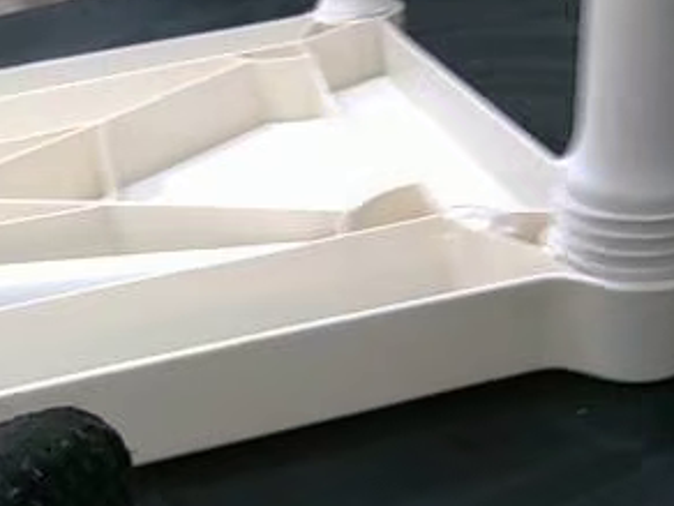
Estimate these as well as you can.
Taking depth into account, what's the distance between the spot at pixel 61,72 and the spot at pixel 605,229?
Roughly 0.326 m.
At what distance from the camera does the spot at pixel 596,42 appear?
The spot at pixel 596,42 sits about 0.260 m away.
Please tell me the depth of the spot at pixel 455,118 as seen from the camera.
Roughly 0.436 m from the viewpoint.
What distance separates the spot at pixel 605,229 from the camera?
0.267 m, roughly.
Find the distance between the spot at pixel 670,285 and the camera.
It's 0.269 m away.
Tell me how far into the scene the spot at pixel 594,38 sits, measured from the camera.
Approximately 0.262 m.
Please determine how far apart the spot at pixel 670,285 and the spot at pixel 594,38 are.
My estimate is 0.073 m.
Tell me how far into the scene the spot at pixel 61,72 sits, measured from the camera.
The spot at pixel 61,72 sits about 0.494 m away.
